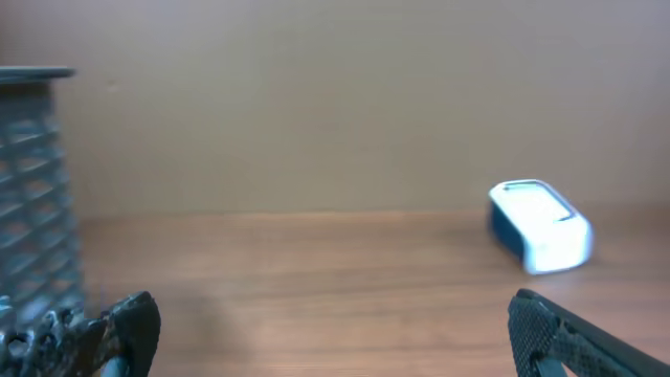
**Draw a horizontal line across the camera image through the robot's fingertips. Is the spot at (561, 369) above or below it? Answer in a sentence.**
In the camera image, the spot at (561, 369) is below the robot's fingertips.

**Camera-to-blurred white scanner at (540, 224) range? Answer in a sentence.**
That's 0.447 m.

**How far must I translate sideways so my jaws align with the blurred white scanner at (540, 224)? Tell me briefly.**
0.271 m right, roughly.

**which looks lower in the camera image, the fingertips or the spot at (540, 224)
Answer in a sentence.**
In the camera image, the fingertips appear lower than the spot at (540, 224).

